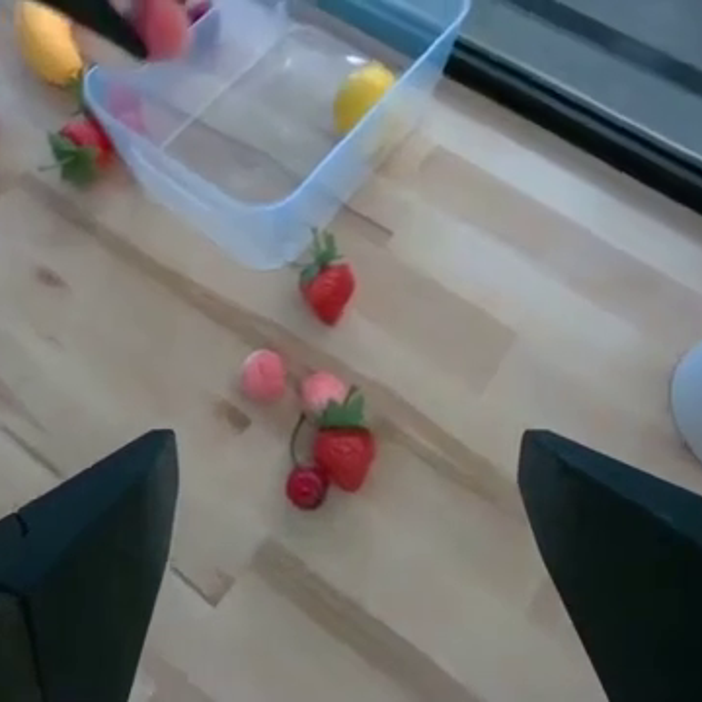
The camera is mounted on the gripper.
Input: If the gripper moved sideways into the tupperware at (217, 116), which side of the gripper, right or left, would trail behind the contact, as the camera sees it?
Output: right
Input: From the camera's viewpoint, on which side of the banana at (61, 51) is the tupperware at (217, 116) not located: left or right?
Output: left
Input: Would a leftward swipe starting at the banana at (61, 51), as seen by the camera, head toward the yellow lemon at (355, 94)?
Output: no
